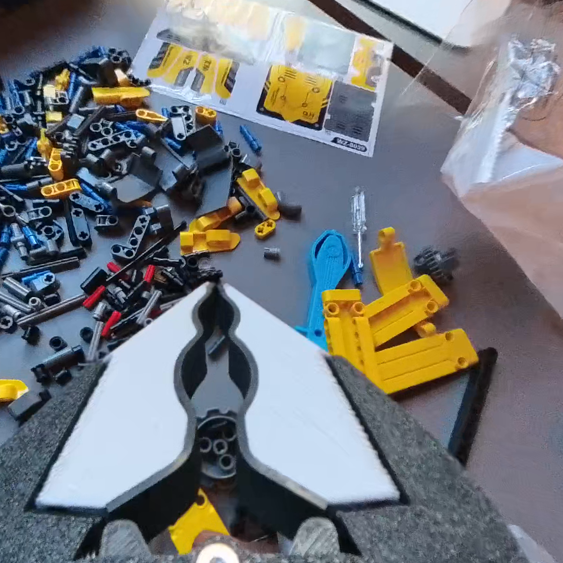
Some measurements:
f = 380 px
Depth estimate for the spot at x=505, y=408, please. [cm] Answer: 24.4cm, roughly.
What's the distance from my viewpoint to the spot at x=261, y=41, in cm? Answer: Roughly 33.3cm from the viewpoint.
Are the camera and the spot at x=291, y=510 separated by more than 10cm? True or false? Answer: false
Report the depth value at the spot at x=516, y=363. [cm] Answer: 26.0cm or so.
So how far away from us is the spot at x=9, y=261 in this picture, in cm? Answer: It's roughly 20.4cm from the lens.
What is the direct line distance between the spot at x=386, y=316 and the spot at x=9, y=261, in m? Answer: They're about 0.232m apart.
